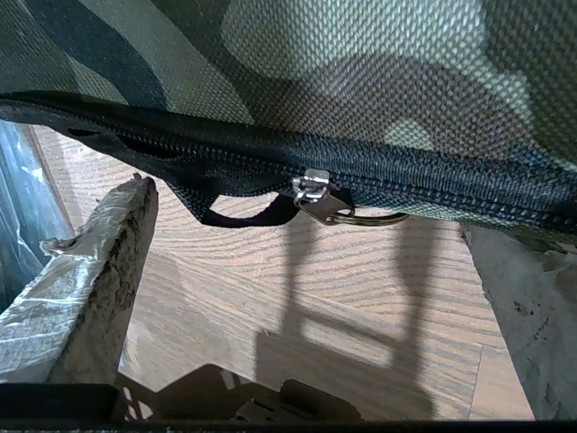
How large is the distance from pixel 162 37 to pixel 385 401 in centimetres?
31.5

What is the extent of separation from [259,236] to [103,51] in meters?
0.23

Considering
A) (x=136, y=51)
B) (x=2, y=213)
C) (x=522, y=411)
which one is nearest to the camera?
(x=136, y=51)

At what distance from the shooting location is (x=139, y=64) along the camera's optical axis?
0.10m

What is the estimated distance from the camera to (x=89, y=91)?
0.11m

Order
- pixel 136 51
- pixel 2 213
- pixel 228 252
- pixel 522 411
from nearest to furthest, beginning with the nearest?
pixel 136 51, pixel 522 411, pixel 228 252, pixel 2 213

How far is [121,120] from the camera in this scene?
0.10 metres

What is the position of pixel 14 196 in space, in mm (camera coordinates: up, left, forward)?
(23, 313, 447)

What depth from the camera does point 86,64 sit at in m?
0.11

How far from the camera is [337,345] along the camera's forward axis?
32.6 centimetres

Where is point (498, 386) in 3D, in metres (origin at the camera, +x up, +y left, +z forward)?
(-0.110, -0.136, 0.265)

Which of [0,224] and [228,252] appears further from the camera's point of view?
[0,224]

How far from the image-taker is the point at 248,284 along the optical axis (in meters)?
0.35

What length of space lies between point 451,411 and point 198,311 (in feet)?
0.80

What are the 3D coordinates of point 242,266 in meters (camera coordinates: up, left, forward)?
(-0.043, 0.040, 0.347)

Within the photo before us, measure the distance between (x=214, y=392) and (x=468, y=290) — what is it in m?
0.33

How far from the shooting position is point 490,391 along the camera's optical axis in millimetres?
269

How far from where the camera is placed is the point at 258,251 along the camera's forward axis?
0.33 m

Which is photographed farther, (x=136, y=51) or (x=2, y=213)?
(x=2, y=213)

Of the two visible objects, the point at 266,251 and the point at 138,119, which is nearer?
the point at 138,119

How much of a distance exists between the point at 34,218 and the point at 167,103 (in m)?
0.45

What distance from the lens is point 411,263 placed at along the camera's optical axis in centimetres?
26.2

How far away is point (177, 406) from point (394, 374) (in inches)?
13.41
